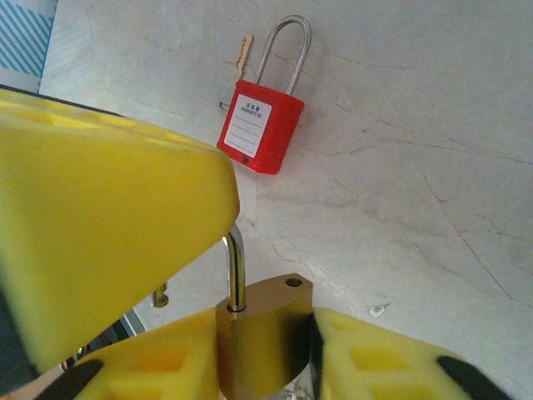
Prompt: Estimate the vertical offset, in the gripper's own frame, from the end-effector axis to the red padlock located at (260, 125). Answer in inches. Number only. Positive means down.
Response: -1.2

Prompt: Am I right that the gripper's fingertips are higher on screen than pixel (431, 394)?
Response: yes

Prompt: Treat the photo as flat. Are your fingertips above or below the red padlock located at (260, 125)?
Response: below

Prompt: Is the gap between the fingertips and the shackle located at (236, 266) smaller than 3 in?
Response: yes

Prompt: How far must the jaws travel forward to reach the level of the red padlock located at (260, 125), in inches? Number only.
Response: 4.4

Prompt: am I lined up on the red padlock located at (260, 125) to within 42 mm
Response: yes

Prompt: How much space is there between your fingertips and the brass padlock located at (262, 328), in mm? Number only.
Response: 14

